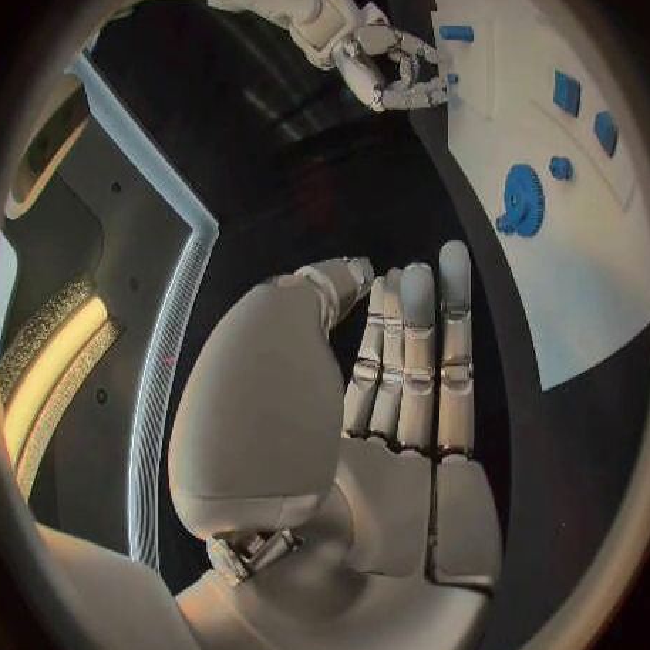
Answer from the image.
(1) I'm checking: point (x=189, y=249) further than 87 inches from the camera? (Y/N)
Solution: N
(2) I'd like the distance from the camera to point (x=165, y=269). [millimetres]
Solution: Roughly 1281 millimetres
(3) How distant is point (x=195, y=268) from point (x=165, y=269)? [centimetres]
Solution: Roughly 27.5 centimetres
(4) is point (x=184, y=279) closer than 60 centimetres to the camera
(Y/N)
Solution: N
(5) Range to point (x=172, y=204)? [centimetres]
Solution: Roughly 135.2 centimetres
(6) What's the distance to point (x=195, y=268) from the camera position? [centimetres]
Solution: Roughly 148.7 centimetres
